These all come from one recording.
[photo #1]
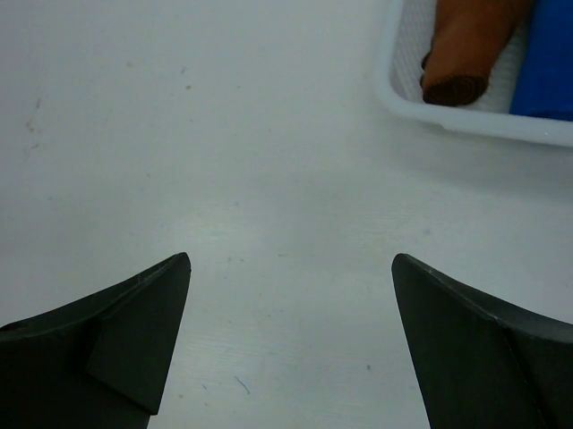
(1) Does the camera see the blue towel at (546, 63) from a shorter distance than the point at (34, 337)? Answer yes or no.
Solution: No
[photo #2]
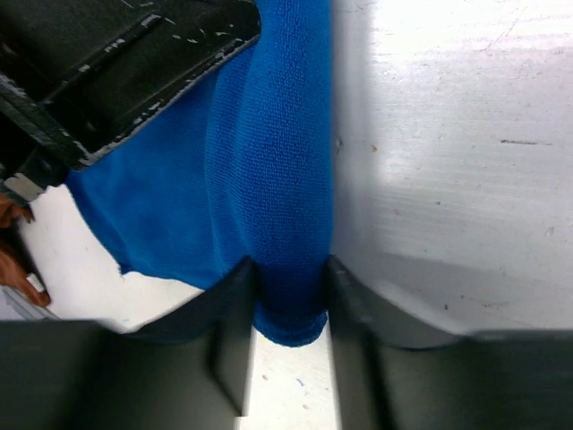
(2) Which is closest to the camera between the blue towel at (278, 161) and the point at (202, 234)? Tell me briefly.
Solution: The blue towel at (278, 161) is the nearer one.
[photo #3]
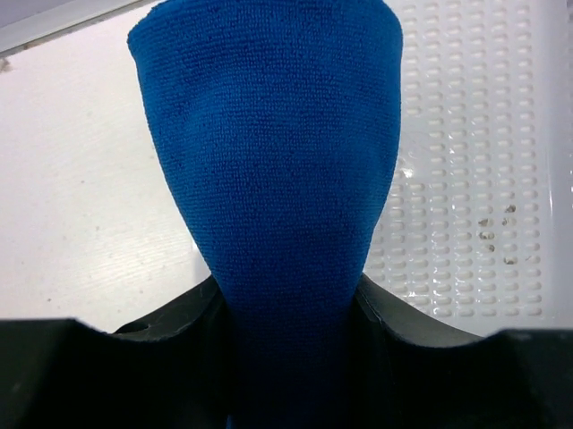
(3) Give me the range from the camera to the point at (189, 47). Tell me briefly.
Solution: I'd estimate 8.5 centimeters.
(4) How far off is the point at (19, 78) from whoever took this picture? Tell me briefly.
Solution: I'd estimate 30.2 centimeters.
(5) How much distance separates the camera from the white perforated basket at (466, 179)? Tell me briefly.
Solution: Around 25.9 centimeters.
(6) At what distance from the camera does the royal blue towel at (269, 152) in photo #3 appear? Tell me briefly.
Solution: I'd say 8.7 centimeters.
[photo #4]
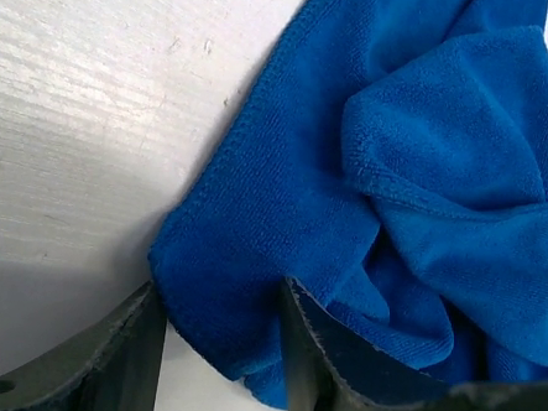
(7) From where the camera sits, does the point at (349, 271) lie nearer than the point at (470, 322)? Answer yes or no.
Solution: Yes
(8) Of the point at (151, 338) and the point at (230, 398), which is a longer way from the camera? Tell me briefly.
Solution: My answer is the point at (230, 398).
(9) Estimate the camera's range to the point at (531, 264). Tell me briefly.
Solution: 21.1 centimeters or so.
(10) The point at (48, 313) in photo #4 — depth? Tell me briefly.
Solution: The camera is 12.6 centimeters from the point at (48, 313) in photo #4.
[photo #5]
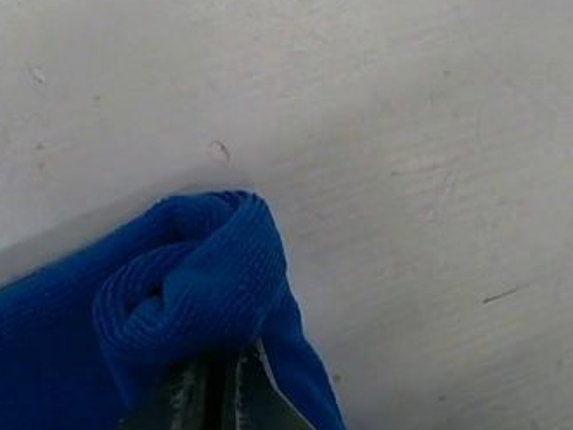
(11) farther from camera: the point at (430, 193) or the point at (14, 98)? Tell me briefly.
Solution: The point at (430, 193) is more distant.
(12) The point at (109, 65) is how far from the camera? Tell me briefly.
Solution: It's 14.1 centimeters away.
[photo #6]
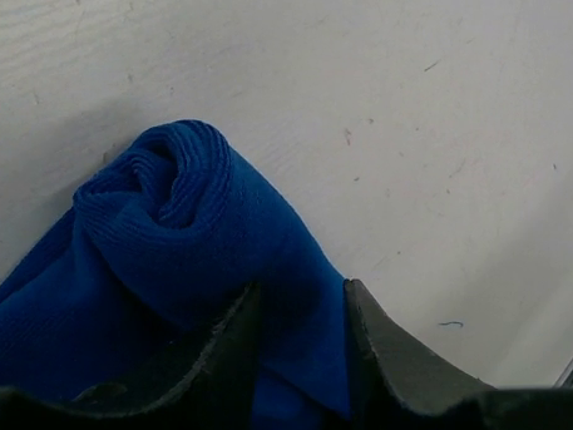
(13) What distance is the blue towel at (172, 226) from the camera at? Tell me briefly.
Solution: The blue towel at (172, 226) sits about 13.6 centimeters away.
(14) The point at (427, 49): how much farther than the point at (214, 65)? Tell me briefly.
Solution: The point at (427, 49) sits 5.6 centimeters further back.
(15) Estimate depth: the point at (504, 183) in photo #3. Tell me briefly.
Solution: 25.6 centimeters or so.
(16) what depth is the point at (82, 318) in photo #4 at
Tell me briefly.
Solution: The camera is 13.3 centimeters from the point at (82, 318) in photo #4.
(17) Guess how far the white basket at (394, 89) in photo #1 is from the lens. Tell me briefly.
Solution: It's about 28.8 centimeters away.
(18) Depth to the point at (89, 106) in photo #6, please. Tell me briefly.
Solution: That's 15.6 centimeters.
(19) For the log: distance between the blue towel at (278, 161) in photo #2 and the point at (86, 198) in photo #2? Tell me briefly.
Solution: They're about 17.6 centimeters apart.
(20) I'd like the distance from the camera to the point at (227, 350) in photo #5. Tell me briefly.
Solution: 12.9 centimeters or so.
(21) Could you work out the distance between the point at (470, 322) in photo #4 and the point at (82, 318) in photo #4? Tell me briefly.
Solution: About 17.3 centimeters.
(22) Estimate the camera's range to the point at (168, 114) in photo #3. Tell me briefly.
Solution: Around 9.1 centimeters.
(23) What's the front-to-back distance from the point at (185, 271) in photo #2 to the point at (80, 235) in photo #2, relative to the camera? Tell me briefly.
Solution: By about 12.9 centimeters.
